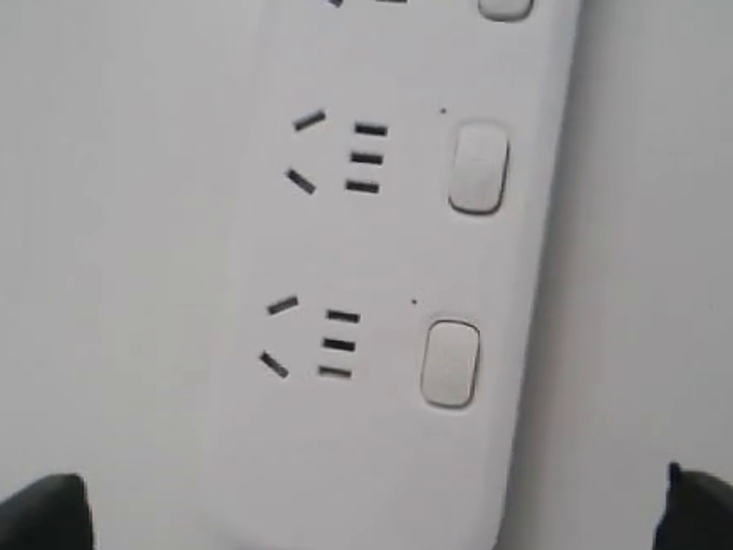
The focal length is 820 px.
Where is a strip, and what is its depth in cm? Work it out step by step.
Pixel: (388, 317)
Opposite edges: (211, 362), (519, 402)
Size in pixels = √((519 − 211)² + (402 − 362)²) = 311 px
Real size ≈ 6.9 cm
Distance = focal length × real size / size in pixels = 820 × 6.9 / 311 = 18.2 cm
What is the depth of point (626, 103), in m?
0.201
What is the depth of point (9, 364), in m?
0.235
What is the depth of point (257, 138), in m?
0.187
